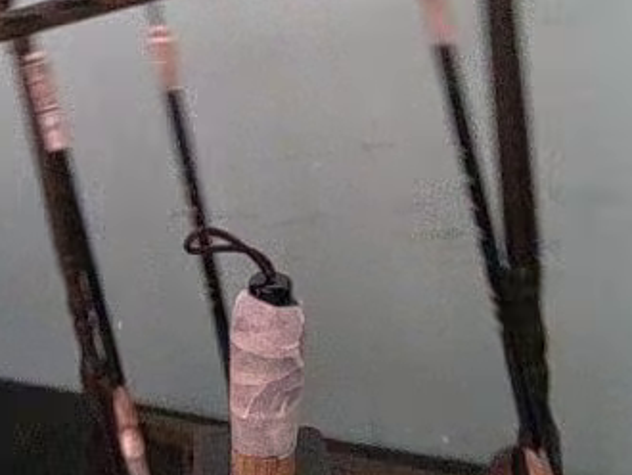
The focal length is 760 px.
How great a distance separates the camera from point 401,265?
50.4cm

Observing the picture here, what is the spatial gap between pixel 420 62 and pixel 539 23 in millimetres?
69

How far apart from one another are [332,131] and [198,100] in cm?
10.8

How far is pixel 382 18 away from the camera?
44.7cm

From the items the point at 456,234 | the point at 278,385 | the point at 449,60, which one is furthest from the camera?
the point at 456,234

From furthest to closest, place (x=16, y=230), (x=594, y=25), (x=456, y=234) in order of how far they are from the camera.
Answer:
(x=16, y=230), (x=456, y=234), (x=594, y=25)

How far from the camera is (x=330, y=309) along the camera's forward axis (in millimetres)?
543

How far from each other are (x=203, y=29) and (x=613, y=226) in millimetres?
285

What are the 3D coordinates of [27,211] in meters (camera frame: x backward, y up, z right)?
(-0.673, 0.024, -0.267)

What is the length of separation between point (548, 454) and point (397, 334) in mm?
228

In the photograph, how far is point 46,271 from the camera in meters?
0.69

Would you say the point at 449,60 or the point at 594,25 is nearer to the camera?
the point at 449,60

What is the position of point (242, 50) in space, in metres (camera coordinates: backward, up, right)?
(-0.500, 0.125, -0.050)

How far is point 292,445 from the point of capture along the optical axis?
14.2cm

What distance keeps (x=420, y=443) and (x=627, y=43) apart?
299mm

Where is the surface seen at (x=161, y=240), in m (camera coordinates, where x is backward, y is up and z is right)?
(-0.601, -0.002, -0.125)

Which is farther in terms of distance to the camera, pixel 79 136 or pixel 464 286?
pixel 79 136

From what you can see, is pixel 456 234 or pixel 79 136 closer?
pixel 456 234

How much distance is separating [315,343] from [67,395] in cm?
30.2

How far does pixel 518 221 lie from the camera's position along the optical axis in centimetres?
27.8

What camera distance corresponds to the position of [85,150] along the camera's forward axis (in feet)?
1.99

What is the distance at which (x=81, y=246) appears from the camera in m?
0.39

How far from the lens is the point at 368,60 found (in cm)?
46.1
